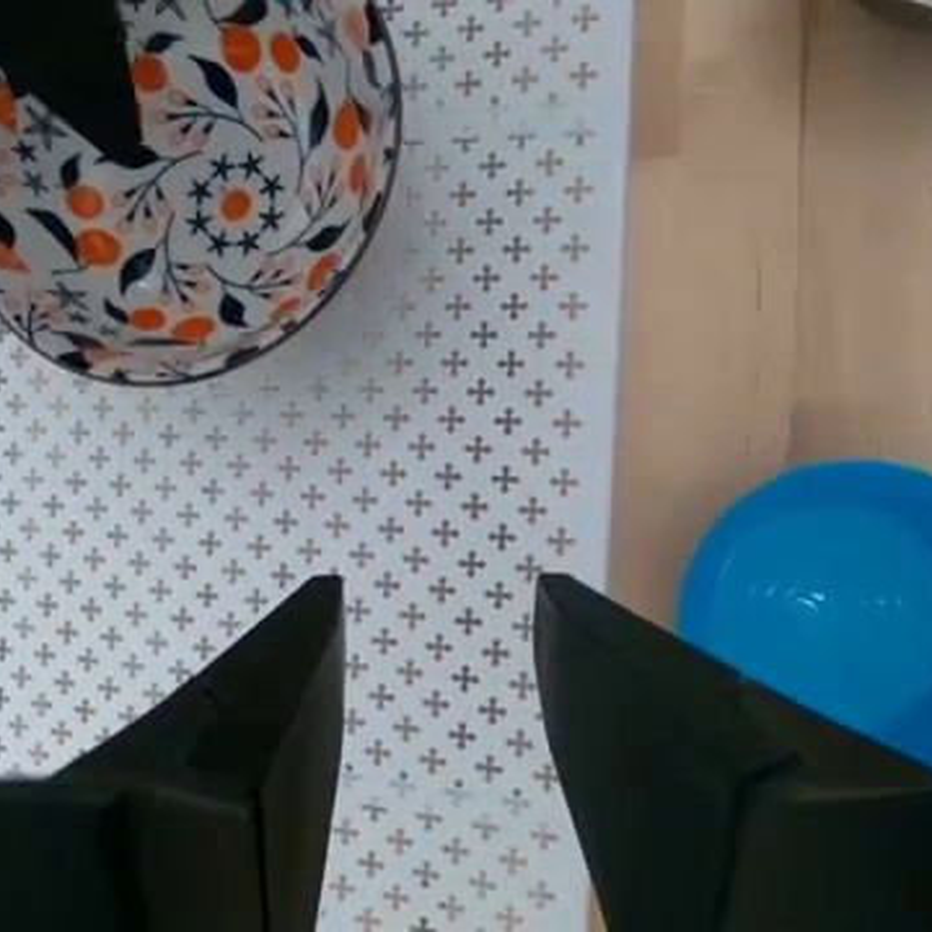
- gripper line-up move for the floral mini bowl near (159,257): 7.3 cm left, then 3.1 cm up.
- the floral mini bowl near (159,257) ahead of fingertips along the gripper's axis: 15.9 cm.
